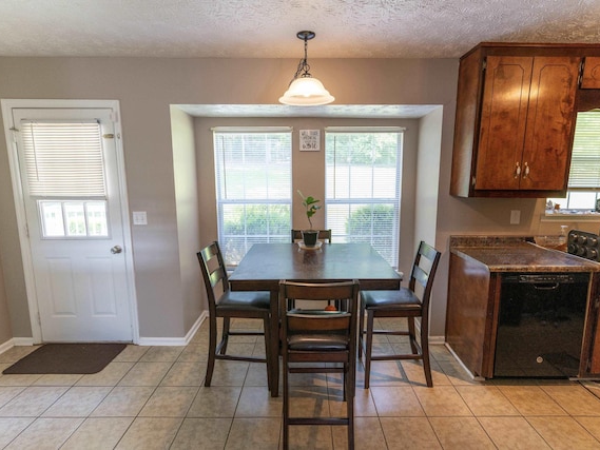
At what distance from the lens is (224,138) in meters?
3.24

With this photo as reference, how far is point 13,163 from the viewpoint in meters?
2.70

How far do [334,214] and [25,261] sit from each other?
2.85 meters

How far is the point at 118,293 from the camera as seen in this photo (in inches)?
113

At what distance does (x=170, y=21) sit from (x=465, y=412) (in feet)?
10.2

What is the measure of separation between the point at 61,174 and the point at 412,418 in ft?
10.7

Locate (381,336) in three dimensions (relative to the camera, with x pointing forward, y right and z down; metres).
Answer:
(3.01, 0.78, 1.07)

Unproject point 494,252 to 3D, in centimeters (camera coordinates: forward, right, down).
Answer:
(246, 154, 22)

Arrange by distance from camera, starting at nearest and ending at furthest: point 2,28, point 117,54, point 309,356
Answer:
point 309,356 → point 2,28 → point 117,54

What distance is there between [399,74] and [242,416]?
2.76 metres

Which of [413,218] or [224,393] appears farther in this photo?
[413,218]

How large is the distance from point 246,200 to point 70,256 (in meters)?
1.63

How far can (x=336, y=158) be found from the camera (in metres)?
3.25

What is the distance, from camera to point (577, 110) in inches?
88.9

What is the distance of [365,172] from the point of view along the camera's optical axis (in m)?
3.29

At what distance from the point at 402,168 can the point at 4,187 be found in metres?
3.59

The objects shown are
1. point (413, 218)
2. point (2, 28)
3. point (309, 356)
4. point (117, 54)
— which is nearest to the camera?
point (309, 356)

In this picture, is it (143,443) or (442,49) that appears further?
(442,49)

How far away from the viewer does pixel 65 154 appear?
2.70 metres

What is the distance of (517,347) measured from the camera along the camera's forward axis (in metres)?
2.20

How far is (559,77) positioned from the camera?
2.22 meters

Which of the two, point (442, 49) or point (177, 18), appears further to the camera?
point (442, 49)

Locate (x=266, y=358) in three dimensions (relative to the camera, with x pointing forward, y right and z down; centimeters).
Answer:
(222, -23, 93)
